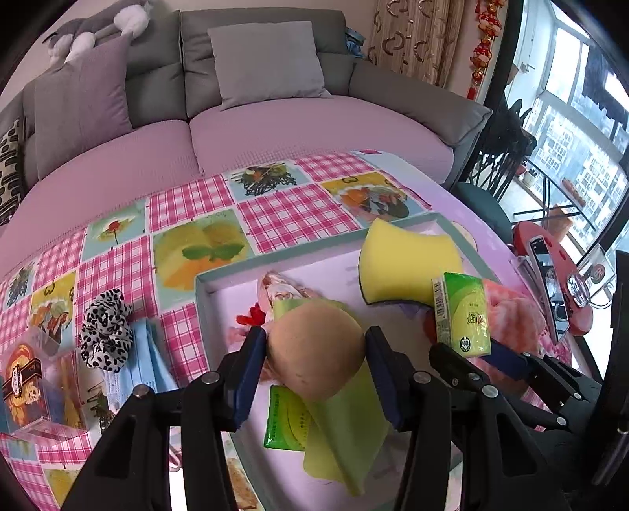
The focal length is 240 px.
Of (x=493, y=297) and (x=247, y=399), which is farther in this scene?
(x=493, y=297)

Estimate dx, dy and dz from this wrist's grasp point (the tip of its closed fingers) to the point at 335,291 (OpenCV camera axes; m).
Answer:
(0.021, -0.016, 0.097)

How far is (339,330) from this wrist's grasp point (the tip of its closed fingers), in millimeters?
23

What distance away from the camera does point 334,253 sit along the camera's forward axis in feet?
0.815

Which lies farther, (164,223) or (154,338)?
(164,223)

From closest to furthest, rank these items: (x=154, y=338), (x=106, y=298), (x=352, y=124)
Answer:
1. (x=106, y=298)
2. (x=154, y=338)
3. (x=352, y=124)

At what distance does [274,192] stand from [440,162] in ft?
2.126

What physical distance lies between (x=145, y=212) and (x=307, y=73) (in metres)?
0.753

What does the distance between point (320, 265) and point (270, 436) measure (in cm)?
16.5

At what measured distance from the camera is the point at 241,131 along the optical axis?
0.503 m

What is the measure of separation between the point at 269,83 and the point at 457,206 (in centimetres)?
69.6

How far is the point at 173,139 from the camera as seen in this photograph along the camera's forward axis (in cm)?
50.2

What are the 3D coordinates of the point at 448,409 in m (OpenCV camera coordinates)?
(0.041, 0.042, 0.056)

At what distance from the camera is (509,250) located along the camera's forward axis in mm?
321

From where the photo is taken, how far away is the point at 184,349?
18.2 centimetres

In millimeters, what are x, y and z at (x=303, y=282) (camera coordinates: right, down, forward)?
(-9, 11, 230)

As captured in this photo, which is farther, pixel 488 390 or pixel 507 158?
pixel 507 158

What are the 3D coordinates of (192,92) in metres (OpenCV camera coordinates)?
(-0.443, -0.654, 0.620)

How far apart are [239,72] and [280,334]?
2.801 ft

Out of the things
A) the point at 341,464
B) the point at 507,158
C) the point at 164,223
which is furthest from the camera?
the point at 507,158

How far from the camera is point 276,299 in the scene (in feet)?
0.565

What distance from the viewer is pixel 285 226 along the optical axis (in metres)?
0.283

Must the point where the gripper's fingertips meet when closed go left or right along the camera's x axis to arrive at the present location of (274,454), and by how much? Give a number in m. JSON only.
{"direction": "left", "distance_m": 0.028}

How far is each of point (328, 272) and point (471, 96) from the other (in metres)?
1.267

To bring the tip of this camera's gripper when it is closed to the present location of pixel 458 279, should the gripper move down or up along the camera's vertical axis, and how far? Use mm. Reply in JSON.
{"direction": "up", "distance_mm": 29}

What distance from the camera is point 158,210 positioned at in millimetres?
282

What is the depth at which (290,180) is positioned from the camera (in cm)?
34.5
